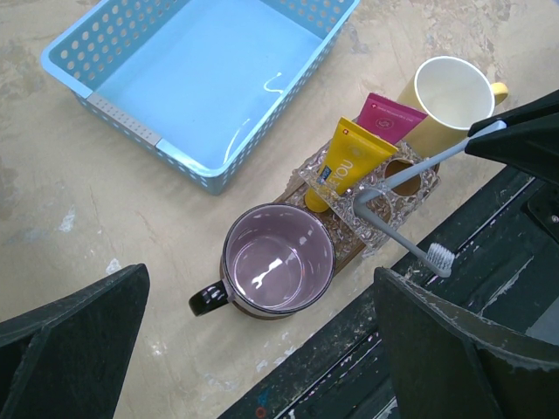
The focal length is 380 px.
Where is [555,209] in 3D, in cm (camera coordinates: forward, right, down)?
(47.3, 34.9, -0.1)

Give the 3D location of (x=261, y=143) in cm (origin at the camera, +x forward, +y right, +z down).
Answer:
(45.2, -2.2, -7.9)

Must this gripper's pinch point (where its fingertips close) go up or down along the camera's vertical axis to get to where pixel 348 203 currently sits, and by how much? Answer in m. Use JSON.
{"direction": "up", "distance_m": 0.030}

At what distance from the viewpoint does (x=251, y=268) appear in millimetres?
370

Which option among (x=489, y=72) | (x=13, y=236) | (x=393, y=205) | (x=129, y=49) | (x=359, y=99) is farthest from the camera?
(x=489, y=72)

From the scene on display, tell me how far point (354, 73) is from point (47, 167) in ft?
1.28

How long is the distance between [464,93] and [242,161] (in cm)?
24.2

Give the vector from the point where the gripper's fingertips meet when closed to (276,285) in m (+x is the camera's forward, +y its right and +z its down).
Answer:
(0.220, 0.005, 0.049)

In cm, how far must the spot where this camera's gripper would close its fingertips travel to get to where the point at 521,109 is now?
21.3

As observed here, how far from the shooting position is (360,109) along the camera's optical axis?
488mm

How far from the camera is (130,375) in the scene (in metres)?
0.36

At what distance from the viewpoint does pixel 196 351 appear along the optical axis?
14.63 inches

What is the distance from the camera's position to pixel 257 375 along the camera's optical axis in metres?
0.37

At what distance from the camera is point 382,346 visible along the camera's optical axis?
15.69 inches

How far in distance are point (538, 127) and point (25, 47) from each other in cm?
52.8

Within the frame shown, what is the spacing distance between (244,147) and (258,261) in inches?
4.41

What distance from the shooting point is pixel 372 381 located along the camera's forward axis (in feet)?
1.26

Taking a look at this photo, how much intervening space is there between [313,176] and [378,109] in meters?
0.08

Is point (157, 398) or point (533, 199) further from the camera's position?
point (533, 199)

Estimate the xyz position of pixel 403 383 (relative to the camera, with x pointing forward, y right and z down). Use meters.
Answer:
(0.113, 0.037, 0.053)

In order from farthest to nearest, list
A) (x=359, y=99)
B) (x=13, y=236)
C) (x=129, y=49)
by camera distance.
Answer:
(x=359, y=99)
(x=129, y=49)
(x=13, y=236)

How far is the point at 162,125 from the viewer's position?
437 millimetres

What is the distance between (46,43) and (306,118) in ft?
1.07

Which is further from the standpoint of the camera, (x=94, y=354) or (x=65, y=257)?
(x=65, y=257)

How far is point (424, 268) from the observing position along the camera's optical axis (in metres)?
0.44

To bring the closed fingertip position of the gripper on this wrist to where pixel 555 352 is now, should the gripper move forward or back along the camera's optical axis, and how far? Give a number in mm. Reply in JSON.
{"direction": "back", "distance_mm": 79}
